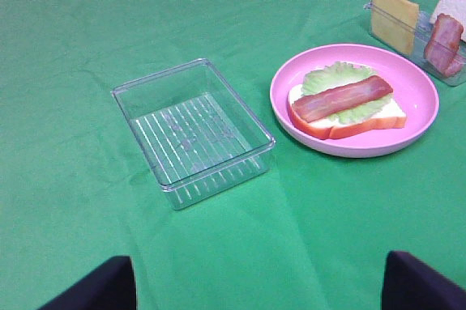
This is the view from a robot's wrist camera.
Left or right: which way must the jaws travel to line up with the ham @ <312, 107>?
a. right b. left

a

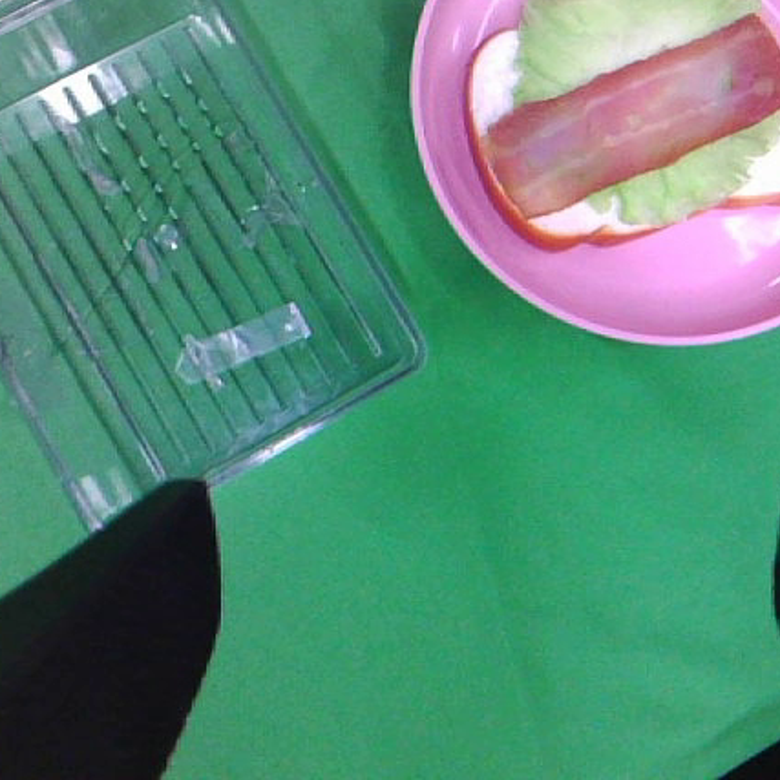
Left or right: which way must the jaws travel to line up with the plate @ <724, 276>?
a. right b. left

a

